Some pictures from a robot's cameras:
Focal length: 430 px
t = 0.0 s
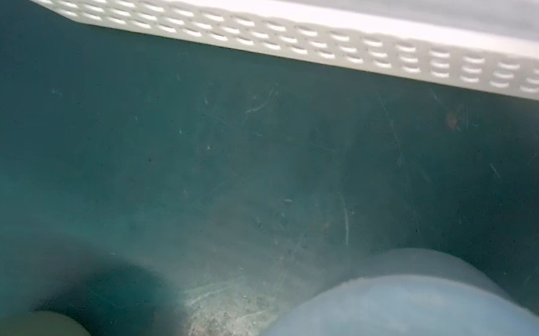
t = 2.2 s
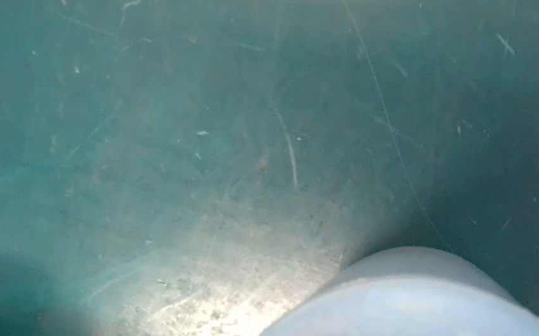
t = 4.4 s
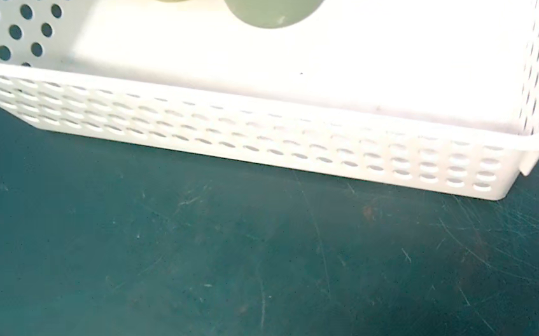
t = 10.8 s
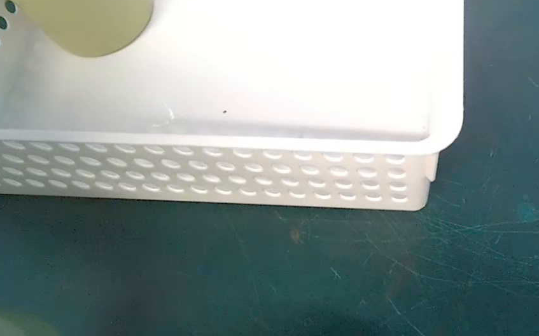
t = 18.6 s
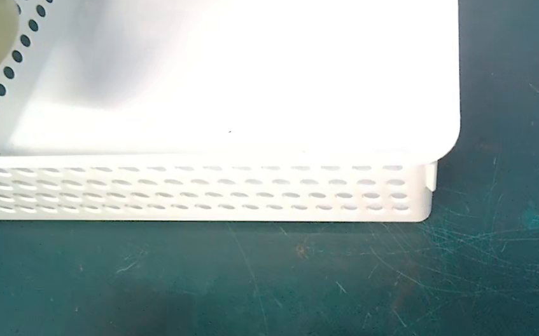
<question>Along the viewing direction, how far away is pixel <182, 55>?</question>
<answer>391 mm</answer>
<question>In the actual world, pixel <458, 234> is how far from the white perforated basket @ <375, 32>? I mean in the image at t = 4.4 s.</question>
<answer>150 mm</answer>
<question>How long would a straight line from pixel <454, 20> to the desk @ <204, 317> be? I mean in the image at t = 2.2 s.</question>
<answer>145 mm</answer>
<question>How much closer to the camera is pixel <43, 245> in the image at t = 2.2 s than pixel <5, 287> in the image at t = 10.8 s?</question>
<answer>105 mm</answer>
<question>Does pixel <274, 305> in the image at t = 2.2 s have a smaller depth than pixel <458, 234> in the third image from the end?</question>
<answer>yep</answer>
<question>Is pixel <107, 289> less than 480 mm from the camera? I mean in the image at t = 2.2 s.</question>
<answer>yep</answer>
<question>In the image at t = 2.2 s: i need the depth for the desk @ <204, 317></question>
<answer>181 mm</answer>
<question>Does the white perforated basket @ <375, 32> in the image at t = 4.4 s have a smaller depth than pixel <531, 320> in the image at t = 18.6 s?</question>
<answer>nope</answer>
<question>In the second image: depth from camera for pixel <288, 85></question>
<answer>173 mm</answer>
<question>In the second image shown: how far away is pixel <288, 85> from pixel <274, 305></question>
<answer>80 mm</answer>
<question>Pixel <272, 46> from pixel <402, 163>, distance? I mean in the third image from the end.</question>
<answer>146 mm</answer>
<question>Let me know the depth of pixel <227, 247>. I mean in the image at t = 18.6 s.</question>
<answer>290 mm</answer>
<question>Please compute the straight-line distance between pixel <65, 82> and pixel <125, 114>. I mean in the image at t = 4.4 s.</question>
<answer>32 mm</answer>
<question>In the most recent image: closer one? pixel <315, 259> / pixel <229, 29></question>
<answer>pixel <315, 259></answer>
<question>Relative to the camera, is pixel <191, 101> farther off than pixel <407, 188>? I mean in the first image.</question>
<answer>yep</answer>
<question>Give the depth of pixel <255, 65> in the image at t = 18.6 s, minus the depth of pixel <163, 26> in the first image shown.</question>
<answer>94 mm</answer>
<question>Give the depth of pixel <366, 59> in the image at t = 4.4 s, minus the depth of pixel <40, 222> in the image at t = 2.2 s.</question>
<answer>95 mm</answer>
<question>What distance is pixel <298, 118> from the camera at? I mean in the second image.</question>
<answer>171 mm</answer>
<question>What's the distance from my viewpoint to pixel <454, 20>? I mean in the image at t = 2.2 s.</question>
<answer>152 mm</answer>
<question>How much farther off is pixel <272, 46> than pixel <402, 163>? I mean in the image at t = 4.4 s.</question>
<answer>107 mm</answer>
